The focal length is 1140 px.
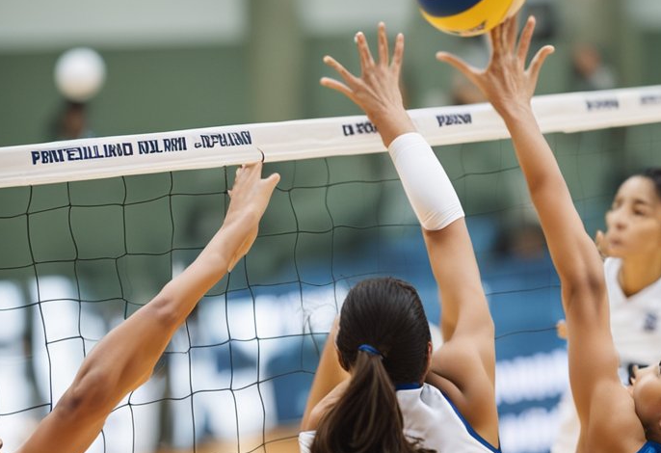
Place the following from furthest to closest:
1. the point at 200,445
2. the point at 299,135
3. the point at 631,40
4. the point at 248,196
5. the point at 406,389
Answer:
the point at 631,40 > the point at 200,445 > the point at 299,135 > the point at 248,196 > the point at 406,389

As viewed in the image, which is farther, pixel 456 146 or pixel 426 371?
pixel 456 146

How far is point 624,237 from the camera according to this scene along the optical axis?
3882mm

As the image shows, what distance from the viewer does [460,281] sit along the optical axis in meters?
2.74

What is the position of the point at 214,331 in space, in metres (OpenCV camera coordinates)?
(-0.96, 0.87, 9.51)

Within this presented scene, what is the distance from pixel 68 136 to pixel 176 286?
715 centimetres

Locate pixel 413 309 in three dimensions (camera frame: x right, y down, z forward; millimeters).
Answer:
(179, 178, 2433)

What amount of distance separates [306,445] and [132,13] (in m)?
11.0

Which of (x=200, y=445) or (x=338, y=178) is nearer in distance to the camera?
(x=200, y=445)

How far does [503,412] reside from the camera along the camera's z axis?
26.3ft

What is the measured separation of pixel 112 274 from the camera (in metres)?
10.9

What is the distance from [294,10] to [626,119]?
28.0 feet

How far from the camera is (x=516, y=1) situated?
10.8ft

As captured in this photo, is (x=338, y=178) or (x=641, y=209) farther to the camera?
(x=338, y=178)

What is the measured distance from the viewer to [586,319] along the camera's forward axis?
2.61 m

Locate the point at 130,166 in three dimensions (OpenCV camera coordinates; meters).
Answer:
(-0.57, -0.17, 3.29)

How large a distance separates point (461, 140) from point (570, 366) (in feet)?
4.18

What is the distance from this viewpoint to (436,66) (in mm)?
12946

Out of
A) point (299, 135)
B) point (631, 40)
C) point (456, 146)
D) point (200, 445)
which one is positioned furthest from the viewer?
point (631, 40)

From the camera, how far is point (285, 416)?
30.1 ft

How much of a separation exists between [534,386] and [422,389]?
5.89 metres

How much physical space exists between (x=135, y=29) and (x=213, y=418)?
16.9 feet

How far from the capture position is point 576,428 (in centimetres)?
380
